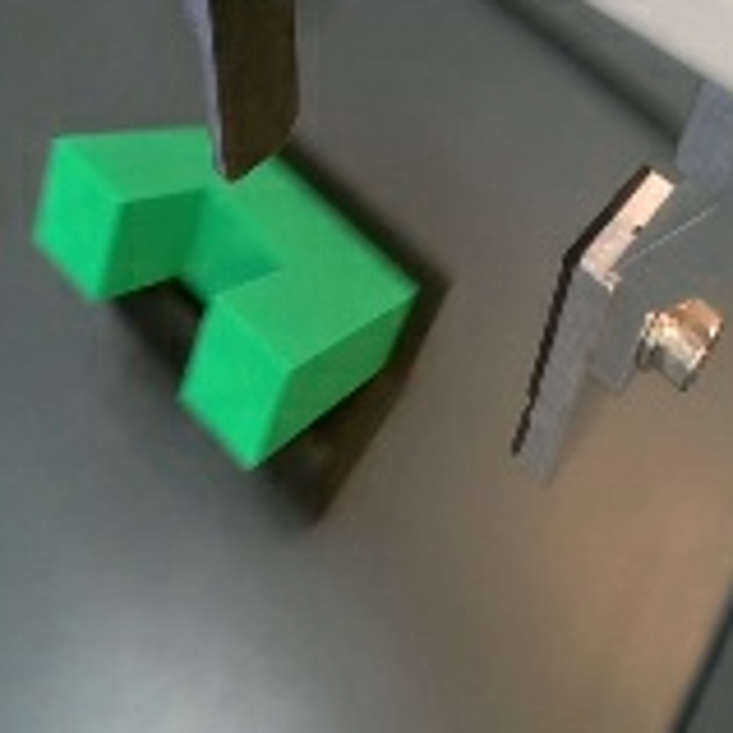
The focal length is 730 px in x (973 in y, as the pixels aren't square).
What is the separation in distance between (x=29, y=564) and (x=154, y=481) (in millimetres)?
54

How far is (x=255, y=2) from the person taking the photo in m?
0.148

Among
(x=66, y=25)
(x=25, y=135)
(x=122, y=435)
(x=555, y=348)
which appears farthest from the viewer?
(x=66, y=25)

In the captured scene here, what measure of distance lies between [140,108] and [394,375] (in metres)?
0.166

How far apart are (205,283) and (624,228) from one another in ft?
0.641

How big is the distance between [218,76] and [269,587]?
0.171 meters

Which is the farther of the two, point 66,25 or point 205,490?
point 66,25

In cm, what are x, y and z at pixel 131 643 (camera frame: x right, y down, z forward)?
(-9.0, 8.0, 27.1)

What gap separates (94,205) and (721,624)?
266 mm

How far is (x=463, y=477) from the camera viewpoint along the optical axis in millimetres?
304

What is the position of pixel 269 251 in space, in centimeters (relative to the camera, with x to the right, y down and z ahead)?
(-3.5, -3.1, 25.9)

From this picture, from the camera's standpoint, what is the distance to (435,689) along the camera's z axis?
27.4 cm

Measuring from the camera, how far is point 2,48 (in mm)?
365

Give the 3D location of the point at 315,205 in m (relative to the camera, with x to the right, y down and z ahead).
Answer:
(-0.022, -0.051, 0.307)

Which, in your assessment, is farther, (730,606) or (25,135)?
(25,135)

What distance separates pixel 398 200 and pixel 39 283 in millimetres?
168

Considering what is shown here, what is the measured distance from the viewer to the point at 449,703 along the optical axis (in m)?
0.272

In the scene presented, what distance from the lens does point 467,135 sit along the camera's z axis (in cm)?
36.7

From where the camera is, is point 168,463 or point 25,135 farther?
point 25,135

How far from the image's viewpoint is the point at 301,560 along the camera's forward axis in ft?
0.942

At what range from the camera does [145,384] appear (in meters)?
0.308

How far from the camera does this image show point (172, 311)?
0.875 feet

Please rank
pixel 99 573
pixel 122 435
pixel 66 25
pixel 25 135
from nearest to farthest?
pixel 99 573 < pixel 122 435 < pixel 25 135 < pixel 66 25
